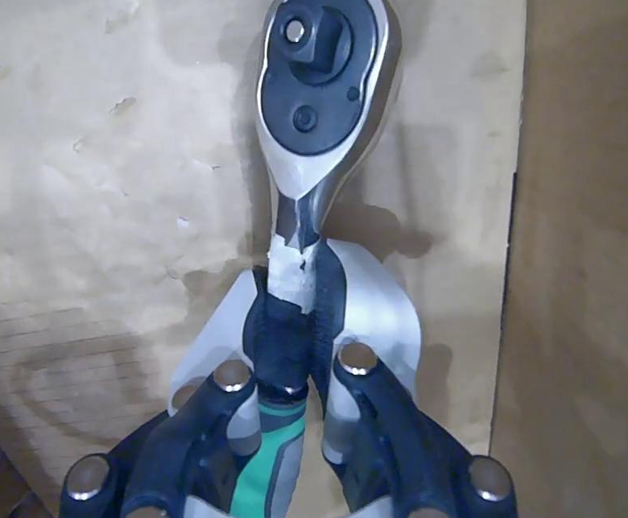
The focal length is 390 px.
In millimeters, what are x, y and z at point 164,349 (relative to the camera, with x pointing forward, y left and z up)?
(159, 62, -39)

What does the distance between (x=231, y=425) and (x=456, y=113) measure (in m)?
0.11

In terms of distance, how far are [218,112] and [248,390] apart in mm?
86

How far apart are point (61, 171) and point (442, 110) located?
12.6cm

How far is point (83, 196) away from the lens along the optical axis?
0.424ft

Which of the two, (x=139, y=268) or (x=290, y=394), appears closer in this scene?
(x=290, y=394)

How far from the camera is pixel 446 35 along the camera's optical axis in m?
0.12

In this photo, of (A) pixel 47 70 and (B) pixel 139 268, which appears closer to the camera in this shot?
(A) pixel 47 70

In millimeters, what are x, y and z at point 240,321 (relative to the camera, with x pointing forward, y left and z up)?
(104, 20, -18)

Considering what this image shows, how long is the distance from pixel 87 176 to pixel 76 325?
0.203 ft

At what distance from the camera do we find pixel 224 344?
0.10 m

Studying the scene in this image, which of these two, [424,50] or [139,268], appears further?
[139,268]

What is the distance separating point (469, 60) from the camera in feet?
0.39

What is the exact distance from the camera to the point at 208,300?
152 millimetres

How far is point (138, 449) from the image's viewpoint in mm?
77

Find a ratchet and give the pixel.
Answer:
[321, 69]

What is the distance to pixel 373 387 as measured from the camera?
83mm

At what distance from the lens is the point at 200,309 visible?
15.3 centimetres
